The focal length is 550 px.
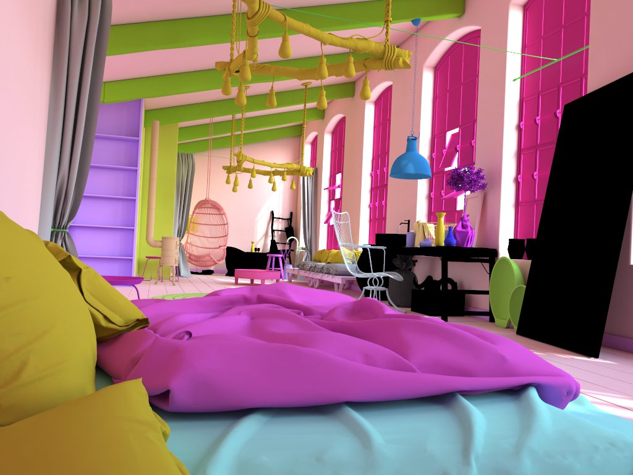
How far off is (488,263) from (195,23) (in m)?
4.27

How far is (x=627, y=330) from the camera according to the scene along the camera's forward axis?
4.42m

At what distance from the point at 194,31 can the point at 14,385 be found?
5.65 meters

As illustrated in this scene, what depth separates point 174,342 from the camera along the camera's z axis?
1.47m

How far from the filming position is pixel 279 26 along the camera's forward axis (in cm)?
637

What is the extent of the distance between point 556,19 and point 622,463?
5.44 m

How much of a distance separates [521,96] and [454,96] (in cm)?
155

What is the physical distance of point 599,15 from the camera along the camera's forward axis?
4.87 m

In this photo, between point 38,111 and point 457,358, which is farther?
point 38,111

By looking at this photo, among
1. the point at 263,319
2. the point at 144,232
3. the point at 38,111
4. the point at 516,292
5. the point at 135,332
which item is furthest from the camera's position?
the point at 144,232

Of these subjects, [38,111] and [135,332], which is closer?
[135,332]

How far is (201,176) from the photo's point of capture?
14.3m

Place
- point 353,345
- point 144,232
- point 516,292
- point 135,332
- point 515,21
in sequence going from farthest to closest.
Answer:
point 144,232, point 515,21, point 516,292, point 135,332, point 353,345

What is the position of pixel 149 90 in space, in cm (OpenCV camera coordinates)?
(-241, -221, 790)

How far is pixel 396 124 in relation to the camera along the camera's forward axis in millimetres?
8933

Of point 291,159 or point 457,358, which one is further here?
point 291,159

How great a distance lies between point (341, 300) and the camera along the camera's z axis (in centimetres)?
319

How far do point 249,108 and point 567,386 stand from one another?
30.1 ft

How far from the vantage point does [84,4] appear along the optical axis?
419cm

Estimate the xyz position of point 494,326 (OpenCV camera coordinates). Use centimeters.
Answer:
(184, 86, 566)

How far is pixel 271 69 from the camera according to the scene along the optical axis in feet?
17.3

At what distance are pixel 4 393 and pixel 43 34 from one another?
11.1 feet

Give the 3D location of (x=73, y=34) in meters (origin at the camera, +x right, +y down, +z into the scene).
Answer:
(-1.84, -1.58, 4.15)
